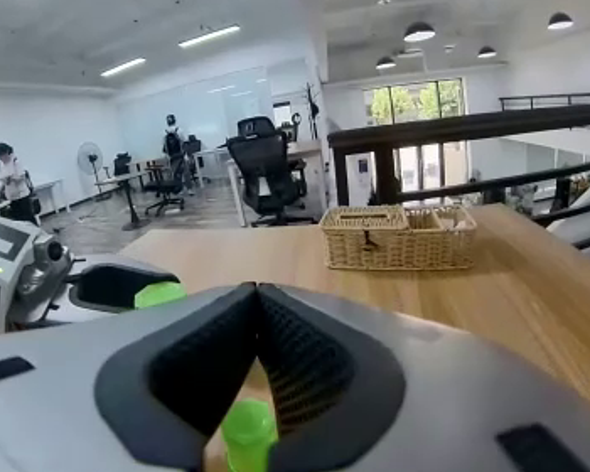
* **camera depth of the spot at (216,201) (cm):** 403.6
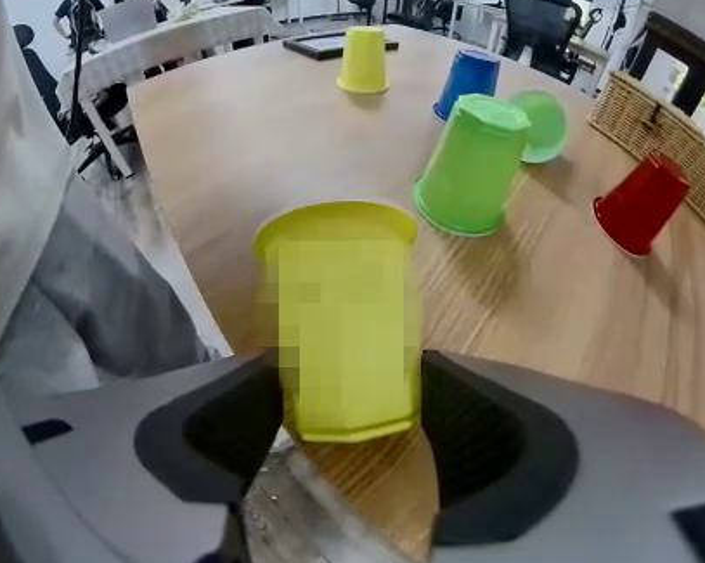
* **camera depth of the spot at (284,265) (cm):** 9.7
